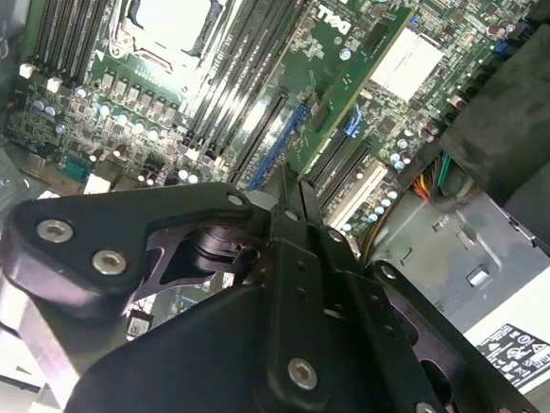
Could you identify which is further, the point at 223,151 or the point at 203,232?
the point at 223,151

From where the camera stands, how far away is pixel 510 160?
0.718ft

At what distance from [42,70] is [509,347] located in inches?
14.41

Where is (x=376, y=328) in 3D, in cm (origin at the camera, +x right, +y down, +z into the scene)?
(2.3, 2.8, 8.5)

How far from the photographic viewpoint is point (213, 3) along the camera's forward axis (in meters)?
0.254

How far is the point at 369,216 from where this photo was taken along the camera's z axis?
0.343 metres

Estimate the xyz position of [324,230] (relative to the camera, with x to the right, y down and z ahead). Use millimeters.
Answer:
(18, 8, 135)

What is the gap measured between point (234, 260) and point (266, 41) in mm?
205

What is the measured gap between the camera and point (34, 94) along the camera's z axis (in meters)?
0.291

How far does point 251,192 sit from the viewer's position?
0.141m

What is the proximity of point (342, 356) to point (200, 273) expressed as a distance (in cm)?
4.7

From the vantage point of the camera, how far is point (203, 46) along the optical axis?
0.269 metres

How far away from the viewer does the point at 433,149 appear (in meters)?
0.300

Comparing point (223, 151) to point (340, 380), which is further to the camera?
point (223, 151)

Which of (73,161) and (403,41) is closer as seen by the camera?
(403,41)

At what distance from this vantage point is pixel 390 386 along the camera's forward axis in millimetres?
71

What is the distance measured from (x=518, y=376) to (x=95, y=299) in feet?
0.899
